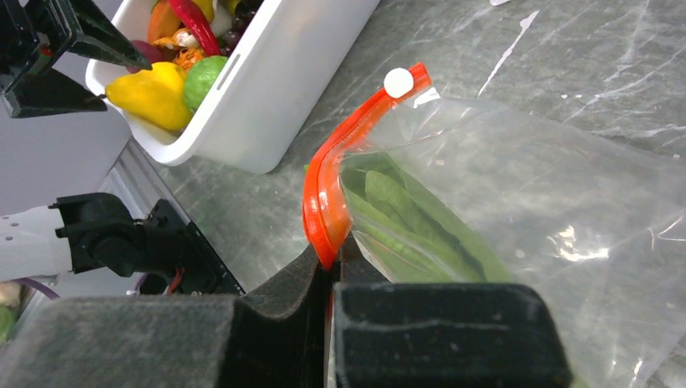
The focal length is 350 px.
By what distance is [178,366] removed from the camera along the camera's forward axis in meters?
0.03

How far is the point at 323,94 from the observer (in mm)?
450

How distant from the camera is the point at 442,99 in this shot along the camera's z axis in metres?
0.36

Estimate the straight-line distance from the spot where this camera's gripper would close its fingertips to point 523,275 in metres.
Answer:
0.21

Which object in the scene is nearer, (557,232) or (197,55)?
(557,232)

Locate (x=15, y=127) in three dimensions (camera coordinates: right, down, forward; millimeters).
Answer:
(-521, -102, 543)

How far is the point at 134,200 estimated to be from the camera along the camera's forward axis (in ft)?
1.97

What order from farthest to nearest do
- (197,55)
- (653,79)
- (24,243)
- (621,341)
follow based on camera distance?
(197,55) > (24,243) > (653,79) > (621,341)

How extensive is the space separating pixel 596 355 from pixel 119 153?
2.532 feet

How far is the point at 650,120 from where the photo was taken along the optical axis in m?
0.27

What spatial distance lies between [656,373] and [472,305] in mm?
302

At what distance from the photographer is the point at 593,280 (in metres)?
0.26

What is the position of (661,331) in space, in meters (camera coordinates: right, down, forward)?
(0.214, 0.095, 0.238)

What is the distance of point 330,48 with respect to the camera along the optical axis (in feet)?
1.32

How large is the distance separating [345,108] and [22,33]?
0.29 m

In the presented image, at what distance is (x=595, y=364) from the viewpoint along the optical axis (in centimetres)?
25.0

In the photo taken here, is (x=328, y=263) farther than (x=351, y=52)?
No

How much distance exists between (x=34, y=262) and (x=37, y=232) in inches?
1.20

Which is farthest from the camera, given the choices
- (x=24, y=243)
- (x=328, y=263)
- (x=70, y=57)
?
(x=70, y=57)

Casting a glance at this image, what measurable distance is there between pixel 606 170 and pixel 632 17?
0.458 ft

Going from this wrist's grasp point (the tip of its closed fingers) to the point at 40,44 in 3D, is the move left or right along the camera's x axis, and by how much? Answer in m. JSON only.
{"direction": "left", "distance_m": 0.232}

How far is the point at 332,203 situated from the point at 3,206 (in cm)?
75.1

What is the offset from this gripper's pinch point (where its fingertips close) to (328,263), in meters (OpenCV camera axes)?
(-0.001, 0.003, -0.044)

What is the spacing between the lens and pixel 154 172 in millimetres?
594

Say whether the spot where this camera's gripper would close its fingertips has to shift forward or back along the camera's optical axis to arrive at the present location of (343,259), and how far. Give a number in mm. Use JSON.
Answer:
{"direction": "back", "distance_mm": 44}

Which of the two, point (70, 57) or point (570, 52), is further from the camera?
point (70, 57)

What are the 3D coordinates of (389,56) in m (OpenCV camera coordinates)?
(0.048, -0.160, 0.415)
